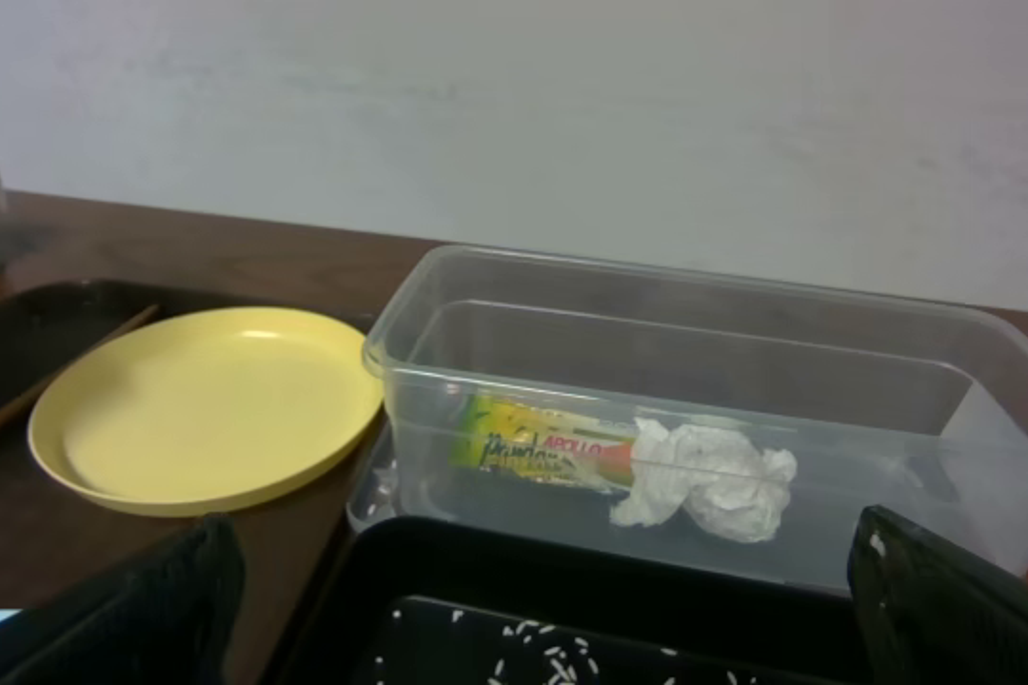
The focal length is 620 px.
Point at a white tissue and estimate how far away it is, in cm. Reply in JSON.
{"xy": [701, 469], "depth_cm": 25.8}
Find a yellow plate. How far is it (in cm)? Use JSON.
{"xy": [216, 408], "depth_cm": 36.5}
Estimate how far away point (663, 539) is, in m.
0.28
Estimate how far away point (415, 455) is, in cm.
28.0
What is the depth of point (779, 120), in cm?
53.8
